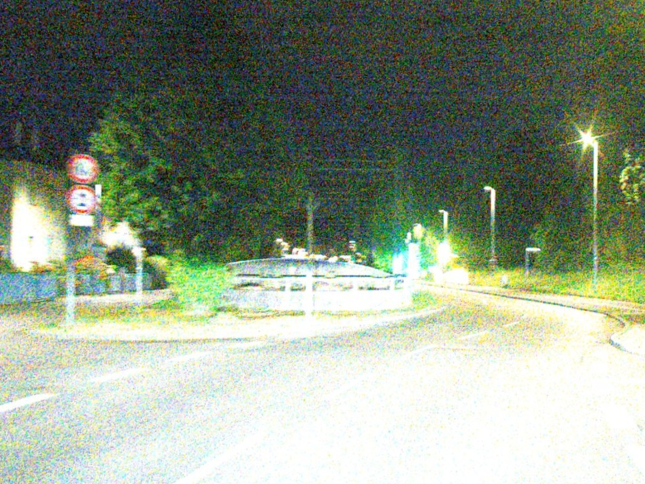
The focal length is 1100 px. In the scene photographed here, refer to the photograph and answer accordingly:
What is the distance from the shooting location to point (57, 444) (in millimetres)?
9587

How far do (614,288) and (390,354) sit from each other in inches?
1587

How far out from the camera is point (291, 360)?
59.8 ft

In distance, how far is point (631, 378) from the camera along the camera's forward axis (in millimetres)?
15575

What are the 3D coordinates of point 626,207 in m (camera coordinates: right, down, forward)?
(18.42, -2.00, 65.47)

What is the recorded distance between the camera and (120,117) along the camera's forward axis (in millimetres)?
27406

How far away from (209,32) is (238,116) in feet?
7.77

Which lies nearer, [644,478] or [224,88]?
[644,478]

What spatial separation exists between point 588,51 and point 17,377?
54.7 m

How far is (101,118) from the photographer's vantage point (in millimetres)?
23884

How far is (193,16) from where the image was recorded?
1125 inches

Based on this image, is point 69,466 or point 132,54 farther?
point 132,54

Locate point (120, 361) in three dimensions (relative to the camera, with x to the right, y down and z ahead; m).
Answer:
(-3.20, 1.80, 17.66)

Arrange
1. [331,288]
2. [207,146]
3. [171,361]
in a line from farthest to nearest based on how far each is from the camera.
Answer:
[331,288]
[207,146]
[171,361]

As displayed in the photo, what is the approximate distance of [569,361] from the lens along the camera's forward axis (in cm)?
1847

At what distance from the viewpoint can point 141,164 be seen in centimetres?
2777

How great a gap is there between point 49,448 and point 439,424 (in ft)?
12.0

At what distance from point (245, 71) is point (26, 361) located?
1248 cm

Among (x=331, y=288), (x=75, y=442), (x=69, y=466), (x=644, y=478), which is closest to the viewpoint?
(x=644, y=478)

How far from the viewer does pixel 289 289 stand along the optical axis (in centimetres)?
3818

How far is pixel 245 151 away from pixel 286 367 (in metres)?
11.7

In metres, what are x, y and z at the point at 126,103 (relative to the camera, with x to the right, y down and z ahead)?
(-5.07, -3.43, 28.89)

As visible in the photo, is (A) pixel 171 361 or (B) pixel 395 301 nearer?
(A) pixel 171 361
